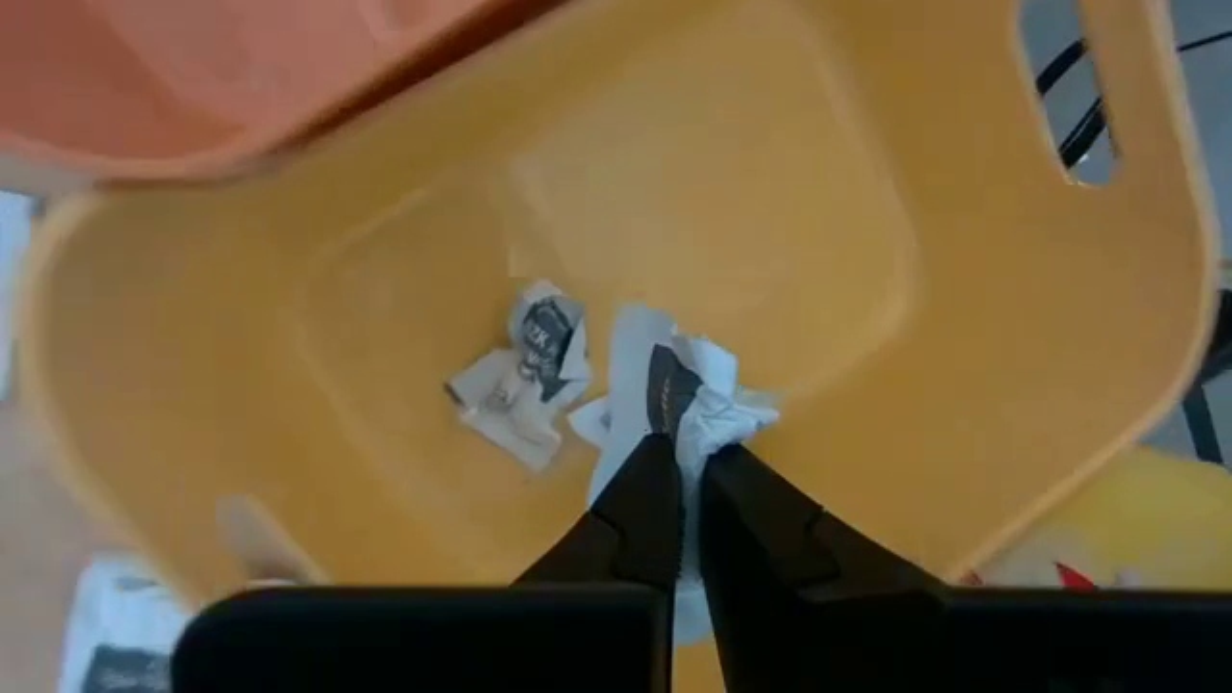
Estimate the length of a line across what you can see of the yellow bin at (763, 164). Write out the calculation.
True size: about 21.2 cm
Edges: (24, 311), (1213, 275)
Size in pixels = sqrt((1213 - 24)^2 + (311 - 275)^2) = 1190 px
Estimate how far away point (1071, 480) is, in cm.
13.7
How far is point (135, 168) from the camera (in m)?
0.084
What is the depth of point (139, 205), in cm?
9.4
